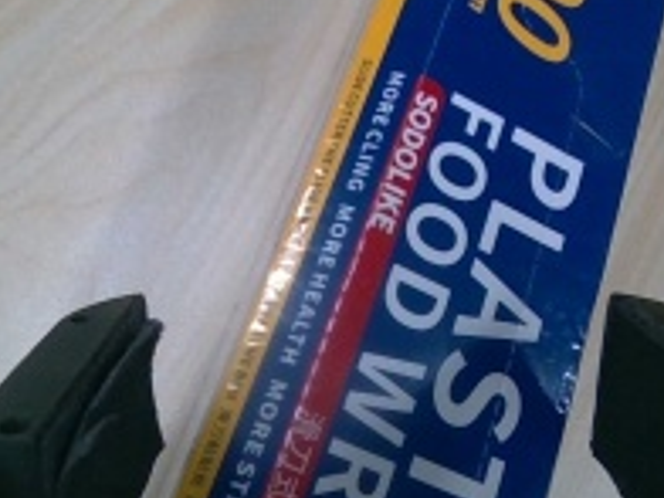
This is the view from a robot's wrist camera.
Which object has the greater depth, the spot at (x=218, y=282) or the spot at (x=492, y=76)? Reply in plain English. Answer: The spot at (x=218, y=282) lies farther out.
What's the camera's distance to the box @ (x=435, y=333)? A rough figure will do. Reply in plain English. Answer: Somewhere near 10 cm.
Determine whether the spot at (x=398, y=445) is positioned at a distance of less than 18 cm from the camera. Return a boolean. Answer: true
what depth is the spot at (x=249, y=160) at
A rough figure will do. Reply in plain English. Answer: It's roughly 17 cm from the lens.
